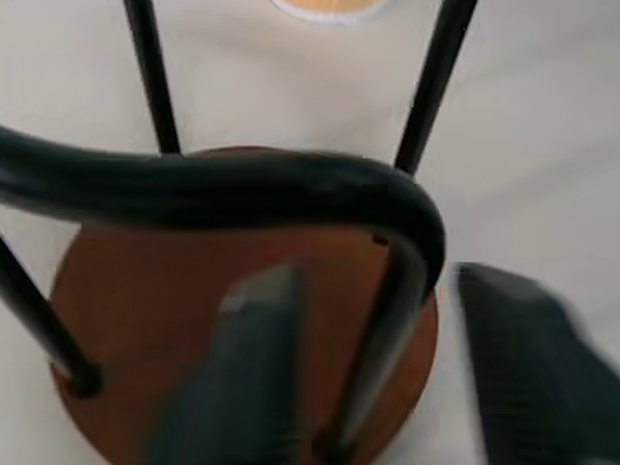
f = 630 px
Q: Looking at this photo, is pixel (151, 72) or pixel (202, 130) farther from where the picture was taken?
A: Pixel (202, 130).
Q: Tell me if pixel (280, 74) is farther away than pixel (235, 186). True or false?
A: True.
Q: Pixel (275, 157) further away than pixel (315, 40)? True or false?
A: False.
Q: What distance is pixel (278, 29) from the camera at?
A: 25.1 cm.
Q: Estimate how far pixel (315, 40) lies from pixel (278, 29) in the physical scene.
A: 1.6 cm.
Q: Distance, pixel (280, 74) to pixel (202, 130)?
A: 3.9 cm.
